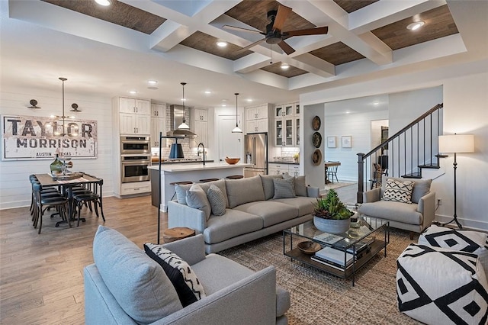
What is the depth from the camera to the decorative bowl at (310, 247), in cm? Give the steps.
Opposite edges: (297, 244), (320, 249)
Actual span across the line of sight ~ 26.1 cm
Apparent span = sqrt((320 - 297)**2 + (249 - 244)**2) = 24 px
Focal length ~ 260 px
Depth = focal length * actual span / apparent span = 260 * 26.1 / 24 = 282.8 cm
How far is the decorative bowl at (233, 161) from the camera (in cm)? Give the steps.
Opposite edges: (224, 159), (240, 160)
Actual span across the line of sight ~ 37.9 cm
Apparent span = sqrt((240 - 224)**2 + (160 - 159)**2) = 16 px
Depth = focal length * actual span / apparent span = 260 * 37.9 / 16 = 615.9 cm
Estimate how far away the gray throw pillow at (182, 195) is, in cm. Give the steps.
Opposite edges: (183, 184), (183, 204)
Actual span across the line of sight ~ 27.0 cm
Apparent span = 204 - 184 = 20 px
Depth = focal length * actual span / apparent span = 260 * 27.0 / 20 = 351.0 cm
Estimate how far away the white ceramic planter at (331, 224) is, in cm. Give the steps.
Opposite edges: (313, 224), (349, 226)
Actual span across the line of sight ~ 38.5 cm
Apparent span = sqrt((349 - 313)**2 + (226 - 224)**2) = 36 px
Depth = focal length * actual span / apparent span = 260 * 38.5 / 36 = 278.1 cm
